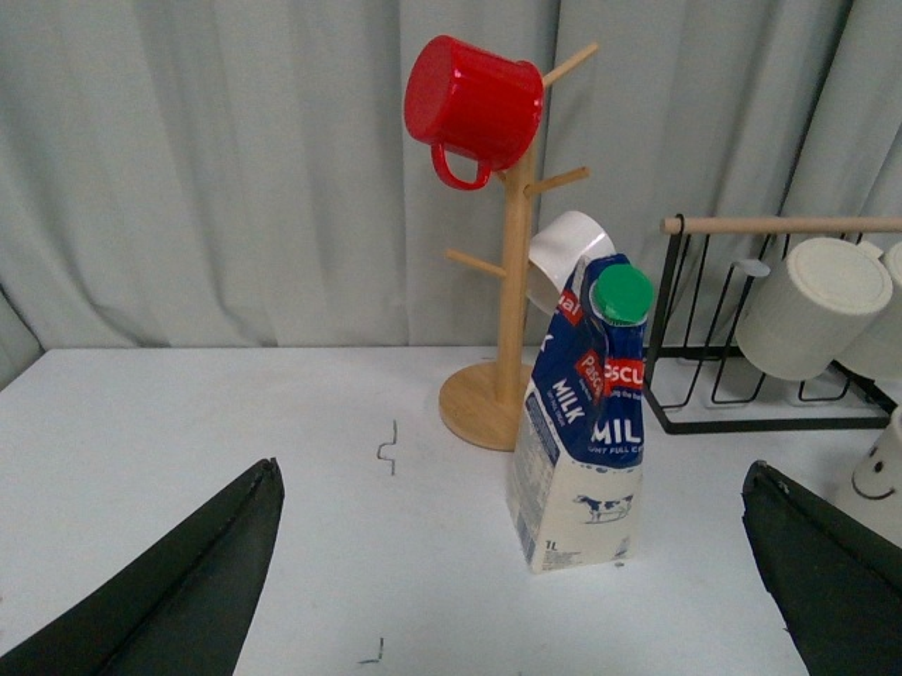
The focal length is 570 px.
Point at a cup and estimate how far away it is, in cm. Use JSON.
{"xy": [474, 102], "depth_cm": 34.2}
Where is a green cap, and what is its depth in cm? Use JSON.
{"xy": [622, 292], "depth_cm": 27.8}
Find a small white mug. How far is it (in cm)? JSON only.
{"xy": [868, 496], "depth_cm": 37.4}
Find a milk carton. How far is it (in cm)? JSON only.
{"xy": [574, 479], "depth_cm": 31.5}
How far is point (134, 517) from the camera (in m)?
0.414
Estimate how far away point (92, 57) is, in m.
0.430
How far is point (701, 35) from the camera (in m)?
0.451
